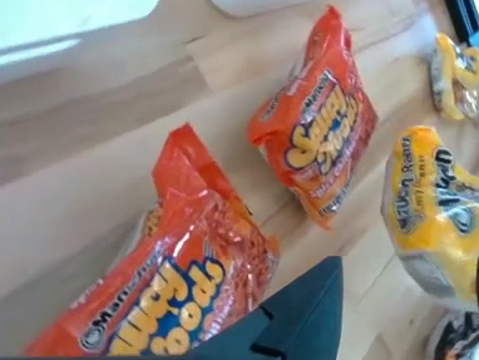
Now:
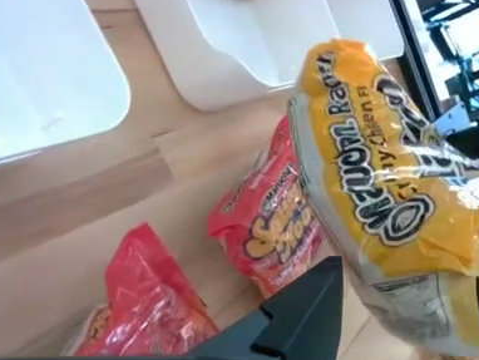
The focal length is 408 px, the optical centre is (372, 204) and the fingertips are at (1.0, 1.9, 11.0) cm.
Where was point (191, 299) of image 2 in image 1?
[237, 206]
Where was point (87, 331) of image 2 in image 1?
[141, 229]
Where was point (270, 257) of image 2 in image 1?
[311, 168]
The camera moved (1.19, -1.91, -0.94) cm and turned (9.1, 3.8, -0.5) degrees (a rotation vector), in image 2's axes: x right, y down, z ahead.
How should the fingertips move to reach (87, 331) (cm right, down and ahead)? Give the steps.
Match in image 1: (141, 229)
Lens distortion: small
Corrected for the turn = (141, 229) rotated by (-9.1, -3.8, 0.5) degrees = (97, 295)
Shift in y = 295 - 331 = -36 px
Pixels from centre = 295 - 204 = 91 px
Depth = (focal length × move down - pixels from centre × move ahead) / shift = (408 × (-1.91) - 91 × (-0.94)) / (-36) = (-779.28 - (-85.54)) / (-36) = -693.74 / (-36) = 19.3 cm
Right of the camera ≈ -13.7 cm
Down from the camera ≈ 6.1 cm
From the fingertips = (right, down, depth) - fingertips = (-13.7, 6.1, 19.3) - (1.0, 1.9, 11.0) = (-14.7, 4.2, 8.3) cm
Between the fingers? no
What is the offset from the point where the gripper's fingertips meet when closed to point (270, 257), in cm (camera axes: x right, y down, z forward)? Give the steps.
Match in image 1: (311, 168)
Lens distortion: small
Corrected for the turn = (311, 168) rotated by (-9.1, -3.8, 0.5) degrees = (283, 232)
Shift in y = 232 - 257 = -25 px
Pixels from centre = 232 - 204 = 28 px
Depth = (focal length × move down - pixels from centre × move ahead) / shift = (408 × (-1.91) - 28 × (-0.94)) / (-25) = (-779.28 - (-26.32)) / (-25) = -752.96 / (-25) = 30.1 cm
Right of the camera = (x - centre x) × depth / focal length = (270 - 372) × 30.1 / 408 = -7.5 cm
Down from the camera = (y - centre y) × depth / focal length = (257 - 204) × 30.1 / 408 = 3.9 cm
From the fingertips = (right, down, depth) - fingertips = (-7.5, 3.9, 30.1) - (1.0, 1.9, 11.0) = (-8.5, 2.0, 19.1) cm
Between the fingers? no
